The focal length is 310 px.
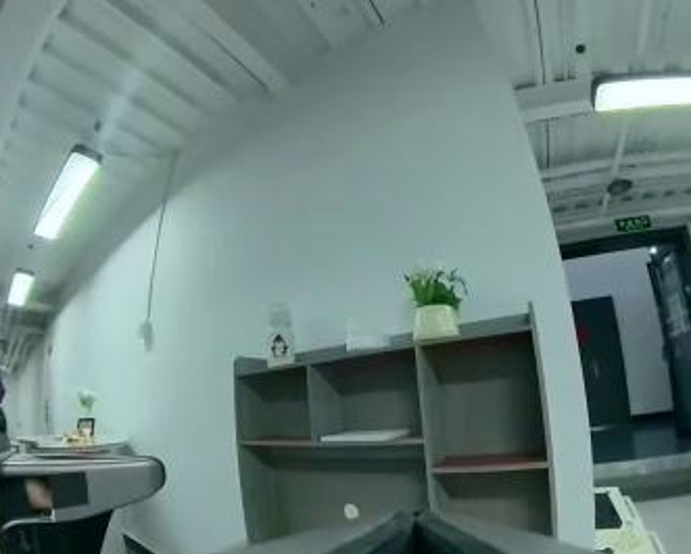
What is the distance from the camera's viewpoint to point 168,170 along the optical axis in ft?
7.12

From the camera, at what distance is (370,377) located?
2.688ft

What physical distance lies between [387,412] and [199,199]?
4.930ft

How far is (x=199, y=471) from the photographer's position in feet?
3.69

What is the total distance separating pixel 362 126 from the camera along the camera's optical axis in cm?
117.1

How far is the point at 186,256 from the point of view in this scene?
1.60m

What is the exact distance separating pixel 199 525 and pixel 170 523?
0.29 metres

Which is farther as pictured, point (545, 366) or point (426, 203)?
point (426, 203)

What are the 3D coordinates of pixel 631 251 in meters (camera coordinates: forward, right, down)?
(3.006, 3.459, -0.534)

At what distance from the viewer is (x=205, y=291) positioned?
1397mm

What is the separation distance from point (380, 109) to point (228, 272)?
0.85m

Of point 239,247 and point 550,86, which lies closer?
point 239,247

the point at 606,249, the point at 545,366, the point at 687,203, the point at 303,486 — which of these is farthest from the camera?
the point at 606,249

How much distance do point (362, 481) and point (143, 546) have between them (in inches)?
65.00

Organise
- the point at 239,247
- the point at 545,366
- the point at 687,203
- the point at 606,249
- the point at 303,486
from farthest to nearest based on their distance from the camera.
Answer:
the point at 606,249 → the point at 687,203 → the point at 239,247 → the point at 303,486 → the point at 545,366

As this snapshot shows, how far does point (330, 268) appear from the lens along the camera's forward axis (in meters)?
1.02

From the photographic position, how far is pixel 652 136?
1665 millimetres

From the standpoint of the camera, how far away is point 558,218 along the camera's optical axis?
8.944ft

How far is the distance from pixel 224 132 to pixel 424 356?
5.787 feet

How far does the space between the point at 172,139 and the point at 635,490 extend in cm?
469.4

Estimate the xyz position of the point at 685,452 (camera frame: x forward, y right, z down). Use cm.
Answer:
(155.5, 316.1, 145.6)

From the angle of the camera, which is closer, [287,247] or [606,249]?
[287,247]

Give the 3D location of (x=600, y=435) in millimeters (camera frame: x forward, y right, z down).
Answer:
(2516, 2884, 1690)
